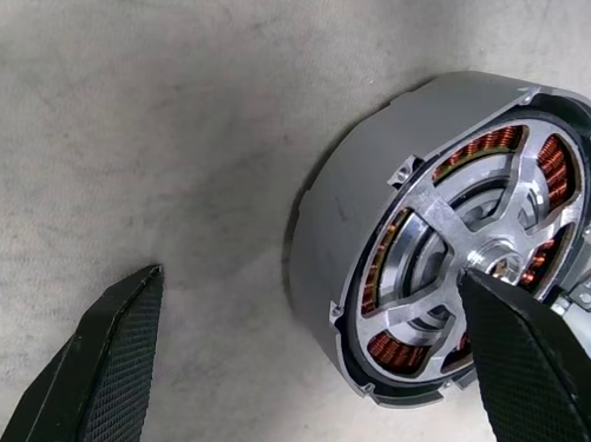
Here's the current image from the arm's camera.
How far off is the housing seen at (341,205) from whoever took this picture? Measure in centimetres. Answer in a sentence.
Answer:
The range from the camera to the housing seen at (341,205) is 10.2 centimetres.
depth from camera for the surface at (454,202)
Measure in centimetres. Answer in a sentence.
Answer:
The surface at (454,202) is at a depth of 11.1 centimetres.
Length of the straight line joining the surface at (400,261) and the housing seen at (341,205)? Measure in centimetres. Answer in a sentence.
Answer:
The distance of the surface at (400,261) from the housing seen at (341,205) is about 2.0 centimetres.
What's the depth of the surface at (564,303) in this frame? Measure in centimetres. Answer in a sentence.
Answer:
The camera sees the surface at (564,303) at a depth of 14.9 centimetres.
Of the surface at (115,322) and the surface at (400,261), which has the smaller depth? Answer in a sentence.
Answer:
Checking the surface at (115,322) against the surface at (400,261), the one with less depth is the surface at (115,322).
